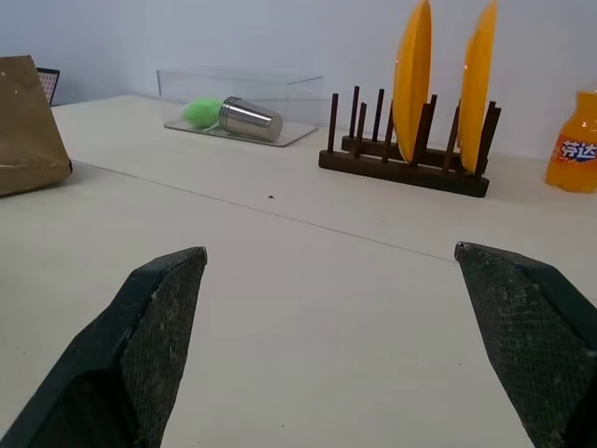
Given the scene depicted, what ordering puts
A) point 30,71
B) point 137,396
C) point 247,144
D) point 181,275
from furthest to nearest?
1. point 247,144
2. point 30,71
3. point 181,275
4. point 137,396

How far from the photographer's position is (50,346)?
0.643 feet

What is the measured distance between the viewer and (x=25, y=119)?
357 mm

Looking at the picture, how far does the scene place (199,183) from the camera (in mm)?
417

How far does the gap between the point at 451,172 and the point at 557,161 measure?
0.450 feet

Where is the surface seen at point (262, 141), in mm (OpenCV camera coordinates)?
(-52, -135, 578)

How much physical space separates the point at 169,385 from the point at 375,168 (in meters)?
0.418

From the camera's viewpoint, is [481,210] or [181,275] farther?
[481,210]

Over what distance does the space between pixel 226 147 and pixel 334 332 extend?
40.4 centimetres

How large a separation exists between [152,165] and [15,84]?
157 millimetres

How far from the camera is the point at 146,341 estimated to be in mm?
66

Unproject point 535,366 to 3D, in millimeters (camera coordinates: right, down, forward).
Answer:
(46, 27, 70)

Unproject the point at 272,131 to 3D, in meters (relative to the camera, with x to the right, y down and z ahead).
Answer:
(-0.035, -0.148, 0.567)

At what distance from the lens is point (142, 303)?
0.221 ft

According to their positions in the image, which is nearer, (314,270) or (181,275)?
(181,275)

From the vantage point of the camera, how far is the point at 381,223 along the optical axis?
13.76 inches

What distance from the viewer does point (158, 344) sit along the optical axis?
71 mm

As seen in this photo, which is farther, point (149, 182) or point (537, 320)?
point (149, 182)

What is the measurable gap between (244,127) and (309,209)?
265mm

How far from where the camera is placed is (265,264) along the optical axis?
0.909 ft

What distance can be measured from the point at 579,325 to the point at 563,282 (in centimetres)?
1.2

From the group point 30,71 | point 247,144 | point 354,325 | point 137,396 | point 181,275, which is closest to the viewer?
point 137,396

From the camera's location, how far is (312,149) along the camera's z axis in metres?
0.563
